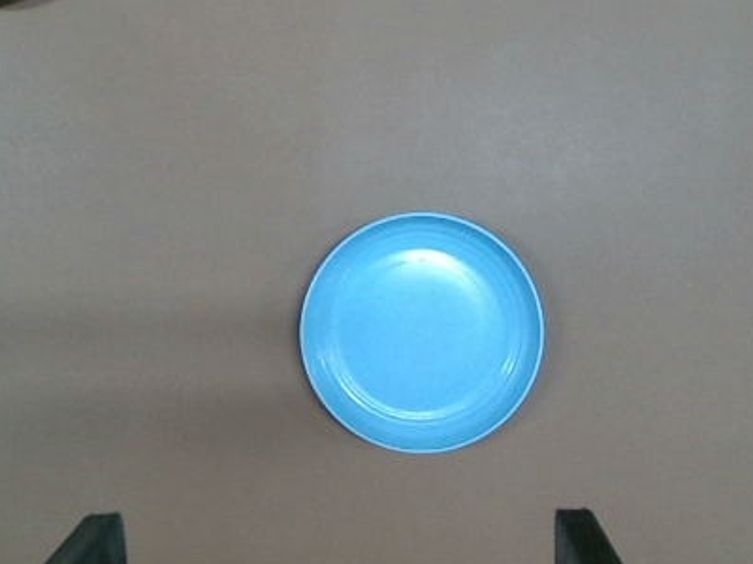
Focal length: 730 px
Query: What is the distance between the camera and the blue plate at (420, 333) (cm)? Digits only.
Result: 60.6
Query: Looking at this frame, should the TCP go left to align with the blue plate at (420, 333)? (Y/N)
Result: N
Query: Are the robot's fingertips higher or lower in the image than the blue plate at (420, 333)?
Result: lower
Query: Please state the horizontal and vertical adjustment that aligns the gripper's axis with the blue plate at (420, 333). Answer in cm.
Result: right: 4.0 / down: 5.5
